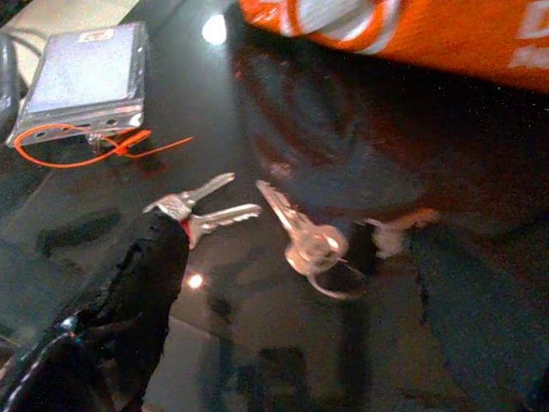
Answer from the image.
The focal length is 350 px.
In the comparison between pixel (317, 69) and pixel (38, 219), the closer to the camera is pixel (38, 219).
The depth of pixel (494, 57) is 7 in.
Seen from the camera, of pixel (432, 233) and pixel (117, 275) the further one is pixel (432, 233).
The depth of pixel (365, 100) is 8 in.
